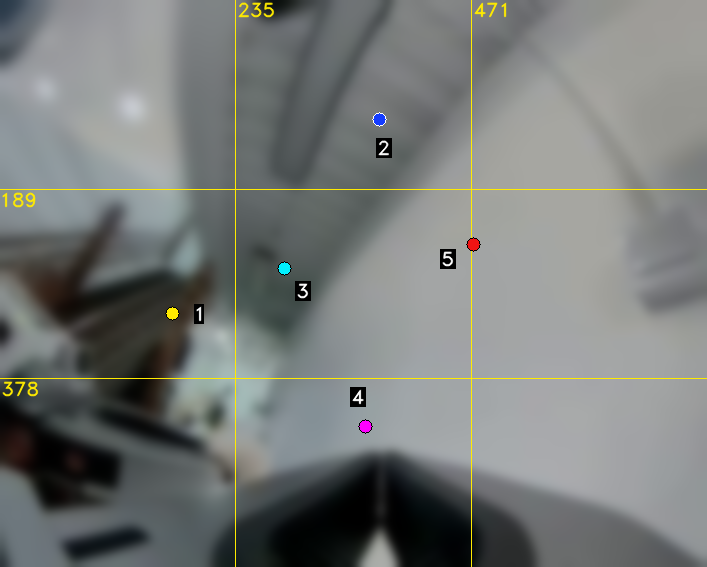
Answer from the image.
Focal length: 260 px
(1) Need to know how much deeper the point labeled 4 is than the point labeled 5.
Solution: 0.11 m behind.
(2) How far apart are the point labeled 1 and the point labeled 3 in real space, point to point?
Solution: About 1.34 m apart.
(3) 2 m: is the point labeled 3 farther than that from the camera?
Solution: yes
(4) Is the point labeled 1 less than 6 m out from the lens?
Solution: yes
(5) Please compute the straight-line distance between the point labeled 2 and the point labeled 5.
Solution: roughly 1.15 m
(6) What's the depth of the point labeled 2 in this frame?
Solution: I'd estimate 1.36 m.
